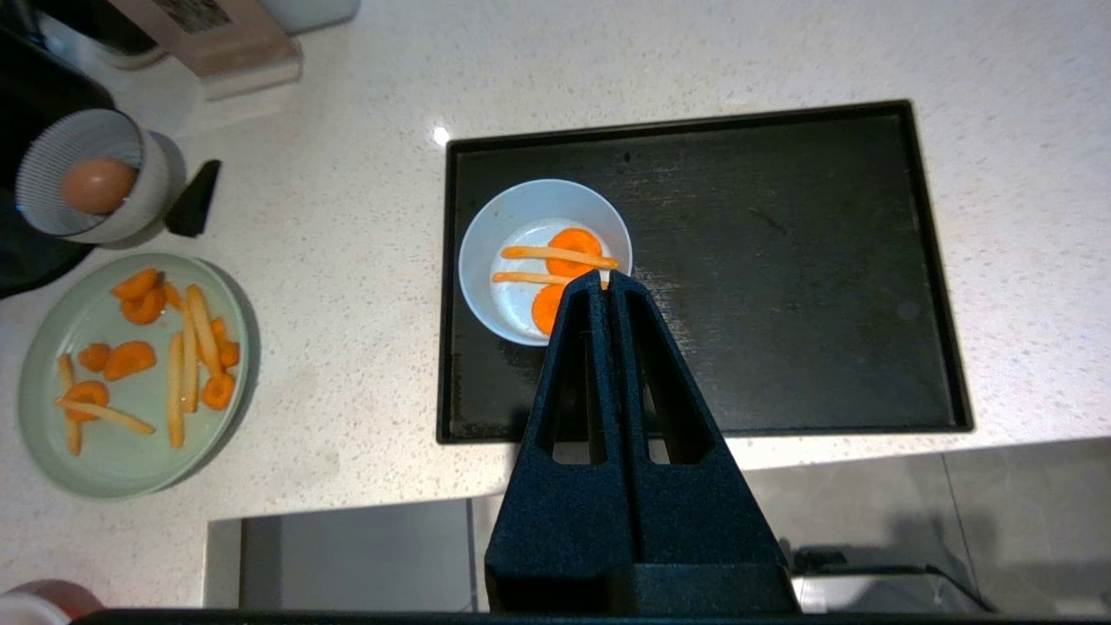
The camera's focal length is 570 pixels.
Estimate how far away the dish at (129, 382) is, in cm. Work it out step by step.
True span ≈ 19.6 cm
Endpoints: (60, 486), (206, 267)
Span in pixels = √((206 − 60)² + (486 − 267)²) = 263 px
Distance from the camera = focal length × true span / span in pixels = 570 × 19.6 / 263 = 42.5 cm
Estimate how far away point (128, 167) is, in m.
0.479
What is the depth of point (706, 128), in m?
0.448
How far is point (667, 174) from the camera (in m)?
0.446
